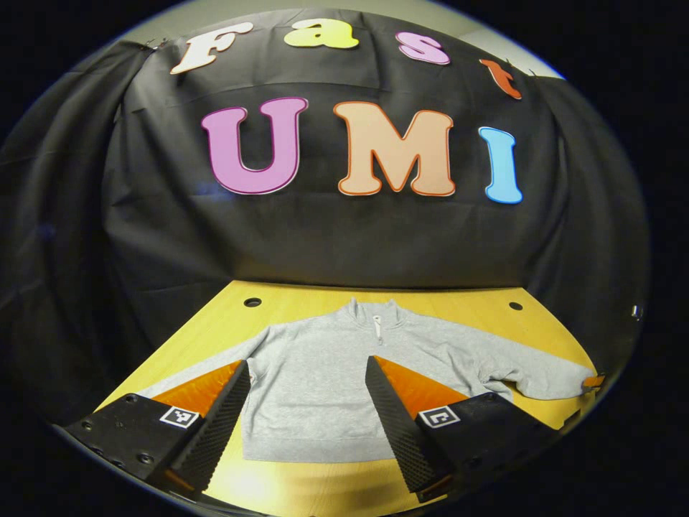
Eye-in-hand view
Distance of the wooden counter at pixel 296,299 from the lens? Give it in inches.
24.9 in
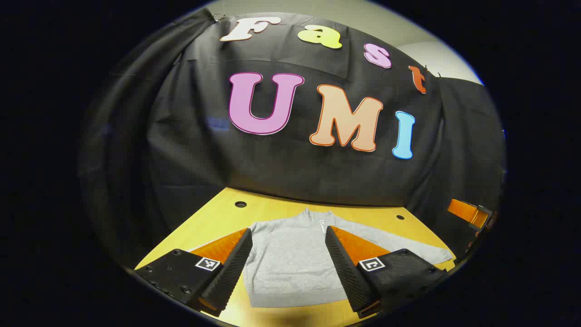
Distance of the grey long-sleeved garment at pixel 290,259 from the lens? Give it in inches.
13.0 in
